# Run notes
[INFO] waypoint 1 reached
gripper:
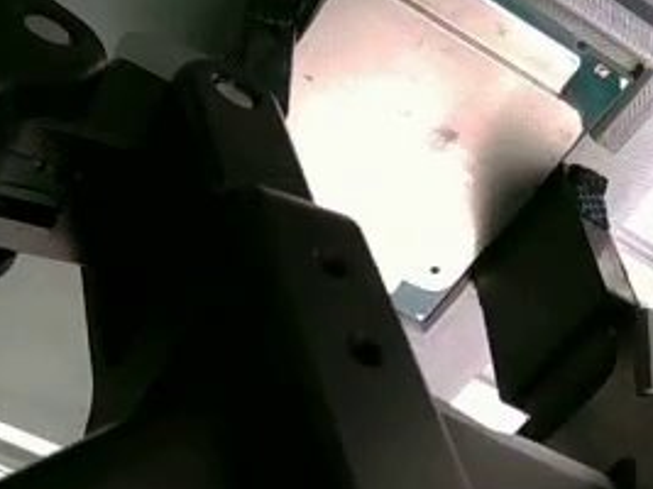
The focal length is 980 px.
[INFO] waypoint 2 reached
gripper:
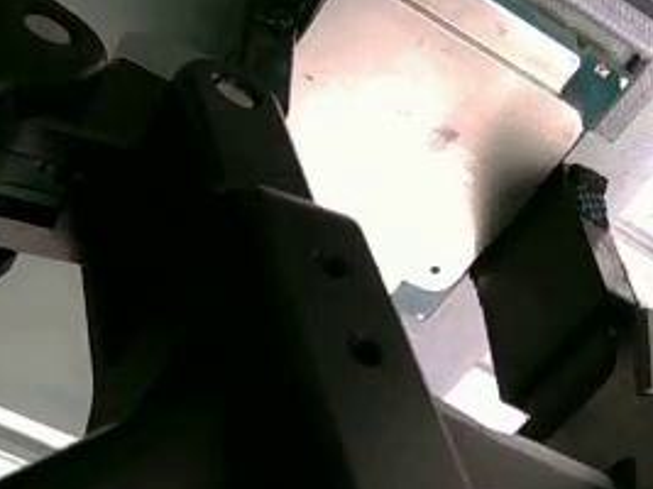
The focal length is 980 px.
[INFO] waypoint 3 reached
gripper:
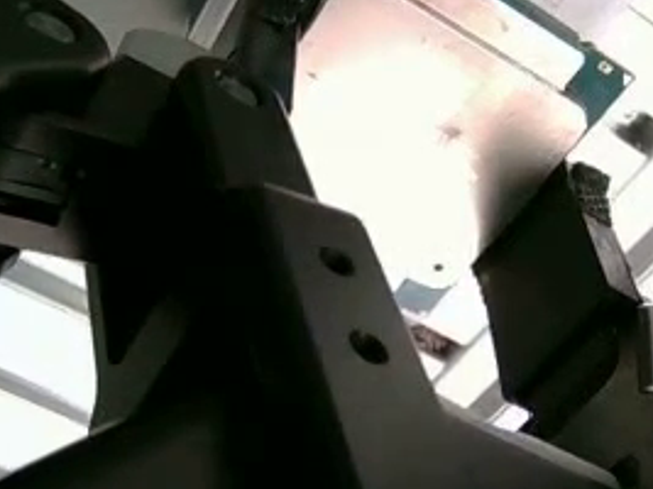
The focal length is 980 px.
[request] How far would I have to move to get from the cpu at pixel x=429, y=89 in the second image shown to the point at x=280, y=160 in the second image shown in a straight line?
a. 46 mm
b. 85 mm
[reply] a
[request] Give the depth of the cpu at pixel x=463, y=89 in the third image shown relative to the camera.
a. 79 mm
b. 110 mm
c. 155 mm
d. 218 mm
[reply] c
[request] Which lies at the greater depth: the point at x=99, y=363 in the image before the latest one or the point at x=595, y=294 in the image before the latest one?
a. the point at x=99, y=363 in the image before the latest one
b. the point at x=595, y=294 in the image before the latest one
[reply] b
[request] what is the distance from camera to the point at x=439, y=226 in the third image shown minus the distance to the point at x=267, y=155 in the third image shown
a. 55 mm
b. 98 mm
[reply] a
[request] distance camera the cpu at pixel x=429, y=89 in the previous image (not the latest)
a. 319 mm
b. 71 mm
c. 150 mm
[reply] c
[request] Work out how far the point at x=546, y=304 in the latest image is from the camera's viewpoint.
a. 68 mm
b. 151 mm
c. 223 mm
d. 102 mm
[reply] b
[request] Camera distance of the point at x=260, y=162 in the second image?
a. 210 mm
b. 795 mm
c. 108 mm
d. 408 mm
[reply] c
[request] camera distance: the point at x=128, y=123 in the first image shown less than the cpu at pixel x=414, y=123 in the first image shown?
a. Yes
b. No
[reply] a
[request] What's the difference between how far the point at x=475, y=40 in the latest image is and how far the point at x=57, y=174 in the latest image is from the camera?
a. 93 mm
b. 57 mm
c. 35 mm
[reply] c
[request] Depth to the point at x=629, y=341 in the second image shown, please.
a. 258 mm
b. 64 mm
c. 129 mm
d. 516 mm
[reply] c
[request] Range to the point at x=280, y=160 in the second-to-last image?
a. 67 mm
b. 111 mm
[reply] b
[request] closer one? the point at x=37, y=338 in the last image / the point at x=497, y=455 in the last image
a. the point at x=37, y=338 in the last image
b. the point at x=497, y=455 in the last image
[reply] b
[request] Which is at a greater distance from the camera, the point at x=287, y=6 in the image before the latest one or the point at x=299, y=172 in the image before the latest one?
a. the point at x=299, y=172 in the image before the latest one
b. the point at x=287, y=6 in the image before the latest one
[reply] b
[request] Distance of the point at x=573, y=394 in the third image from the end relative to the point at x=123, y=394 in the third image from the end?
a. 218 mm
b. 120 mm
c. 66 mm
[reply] c
